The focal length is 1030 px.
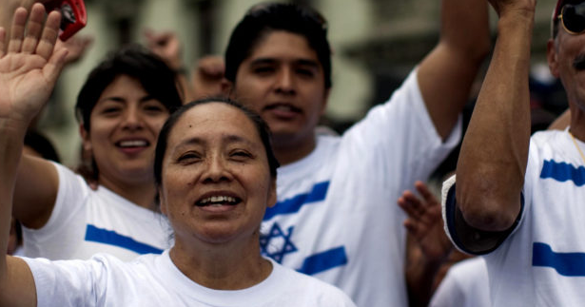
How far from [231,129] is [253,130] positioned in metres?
0.09

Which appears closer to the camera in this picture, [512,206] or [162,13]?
[512,206]

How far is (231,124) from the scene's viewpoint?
2.81m

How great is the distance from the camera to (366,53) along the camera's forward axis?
17.3 meters

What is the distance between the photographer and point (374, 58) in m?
17.1

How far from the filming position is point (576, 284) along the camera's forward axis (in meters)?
2.46

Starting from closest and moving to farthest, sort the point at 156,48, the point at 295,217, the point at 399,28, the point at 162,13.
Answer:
the point at 295,217
the point at 156,48
the point at 399,28
the point at 162,13

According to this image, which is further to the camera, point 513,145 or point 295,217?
point 295,217

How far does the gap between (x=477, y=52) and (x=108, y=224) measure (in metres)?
1.32

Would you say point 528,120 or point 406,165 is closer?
point 528,120

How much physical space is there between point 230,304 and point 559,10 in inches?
46.0

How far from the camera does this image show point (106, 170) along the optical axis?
337 cm

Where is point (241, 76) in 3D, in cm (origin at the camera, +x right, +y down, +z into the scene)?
(-18, -27, 366)

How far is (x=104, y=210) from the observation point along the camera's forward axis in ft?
10.5

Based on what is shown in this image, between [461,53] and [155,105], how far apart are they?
3.39 ft

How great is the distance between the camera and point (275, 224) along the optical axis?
331 cm

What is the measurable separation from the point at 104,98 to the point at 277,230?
742 millimetres

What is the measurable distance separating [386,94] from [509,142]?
4.15 meters

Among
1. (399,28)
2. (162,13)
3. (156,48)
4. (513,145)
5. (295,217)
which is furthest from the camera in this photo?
(162,13)

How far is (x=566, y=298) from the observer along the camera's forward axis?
2445mm

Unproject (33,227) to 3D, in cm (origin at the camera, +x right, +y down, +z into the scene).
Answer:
(-76, 22, 307)

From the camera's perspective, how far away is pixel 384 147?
3.46 m

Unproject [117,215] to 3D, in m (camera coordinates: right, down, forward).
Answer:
(-0.54, 0.19, 3.23)
